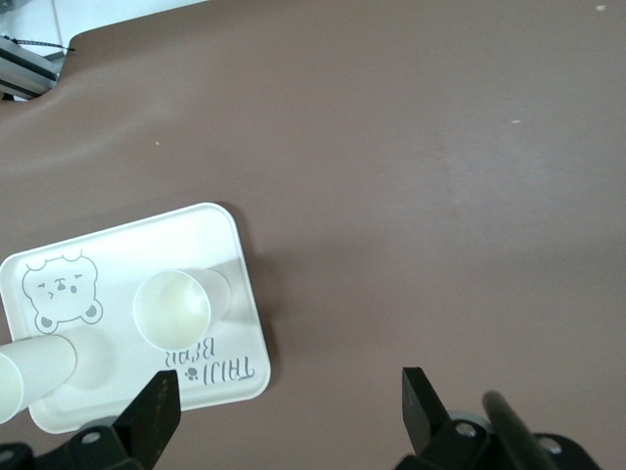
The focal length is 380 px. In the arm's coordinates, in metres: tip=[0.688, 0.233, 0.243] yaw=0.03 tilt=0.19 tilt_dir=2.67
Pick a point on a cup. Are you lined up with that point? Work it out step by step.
Cup: at (179, 304)
Where the gripper would land: (341, 286)
Offset right in the picture ≈ -0.182 m
Offset up in the picture ≈ -0.022 m
Picture right, in the arm's axes = (cos(yaw), sin(yaw)) = (cos(0.03), sin(0.03)) = (1.000, 0.030)
Picture up, in the arm's axes = (-sin(yaw), cos(yaw)) = (-0.030, 1.000)
Move = offset right · picture right + offset up · picture up = -0.182 · (1.000, 0.030) + (-0.022) · (-0.030, 1.000) = (-0.181, -0.027) m
Goal = tip + move = (0.688, 0.233) + (-0.181, -0.027) = (0.507, 0.206) m
Length of the move = √((-0.181)² + (-0.027)²) = 0.183 m
Lined up (within 0.02 m)? 0.183 ≥ 0.02, so no
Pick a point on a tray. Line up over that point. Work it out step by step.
Tray: at (70, 288)
Where the gripper would land: (341, 286)
Offset right in the picture ≈ -0.325 m
Offset up in the picture ≈ -0.007 m
Picture right, in the arm's axes = (cos(yaw), sin(yaw)) = (cos(0.03), sin(0.03)) = (1.000, 0.030)
Picture up, in the arm's axes = (-sin(yaw), cos(yaw)) = (-0.030, 1.000)
Move = offset right · picture right + offset up · picture up = -0.325 · (1.000, 0.030) + (-0.007) · (-0.030, 1.000) = (-0.325, -0.017) m
Goal = tip + move = (0.688, 0.233) + (-0.325, -0.017) = (0.363, 0.216) m
Length of the move = √((-0.325)² + (-0.017)²) = 0.325 m
Lined up to begin with (within 0.02 m)? 0.325 ≥ 0.02, so no
